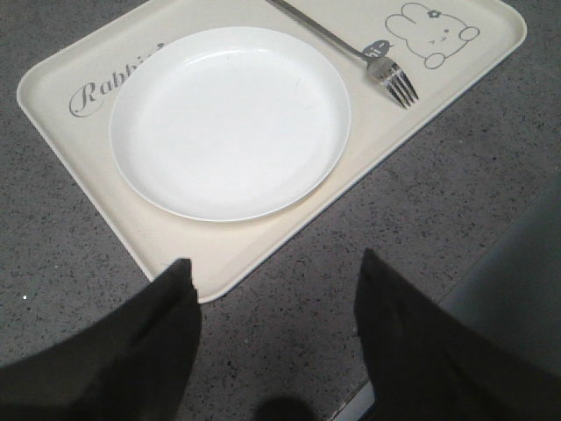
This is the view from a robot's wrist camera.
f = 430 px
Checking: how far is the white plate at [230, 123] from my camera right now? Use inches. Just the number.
13.7
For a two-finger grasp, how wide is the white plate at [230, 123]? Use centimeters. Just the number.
18.2
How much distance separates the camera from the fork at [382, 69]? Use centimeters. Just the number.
34.7
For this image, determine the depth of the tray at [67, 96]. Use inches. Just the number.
14.6
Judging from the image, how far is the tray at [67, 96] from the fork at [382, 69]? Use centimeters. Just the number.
26.6
